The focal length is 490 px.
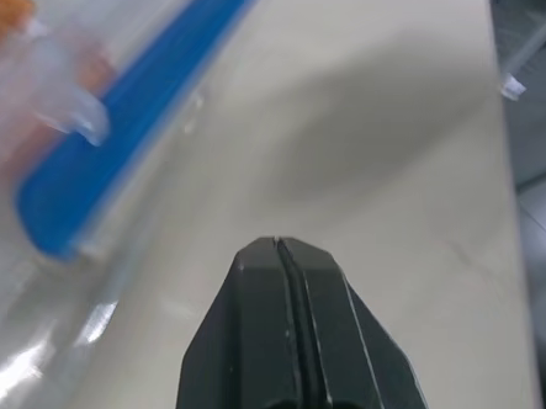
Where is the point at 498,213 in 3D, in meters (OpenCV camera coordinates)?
(0.112, 0.005, 0.248)

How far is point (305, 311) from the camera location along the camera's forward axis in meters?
0.069

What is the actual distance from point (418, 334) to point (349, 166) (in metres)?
0.086

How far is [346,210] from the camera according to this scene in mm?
222

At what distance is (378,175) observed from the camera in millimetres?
241

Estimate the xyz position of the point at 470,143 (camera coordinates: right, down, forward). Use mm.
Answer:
(109, -34, 277)

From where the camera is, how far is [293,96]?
26.1cm

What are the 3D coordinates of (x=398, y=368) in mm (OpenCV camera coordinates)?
(17, 22, 64)

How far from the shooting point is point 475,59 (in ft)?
1.093

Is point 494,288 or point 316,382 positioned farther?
point 494,288

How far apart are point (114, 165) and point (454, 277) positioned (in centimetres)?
15.7

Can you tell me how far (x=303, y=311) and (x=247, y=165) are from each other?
0.158m

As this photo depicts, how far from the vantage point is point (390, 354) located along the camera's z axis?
66 mm

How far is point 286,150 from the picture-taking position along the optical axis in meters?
0.235

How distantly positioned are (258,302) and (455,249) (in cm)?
17.9

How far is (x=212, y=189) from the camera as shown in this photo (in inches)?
8.14

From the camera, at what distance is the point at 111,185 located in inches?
4.73

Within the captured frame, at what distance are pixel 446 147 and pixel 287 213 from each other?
111 mm
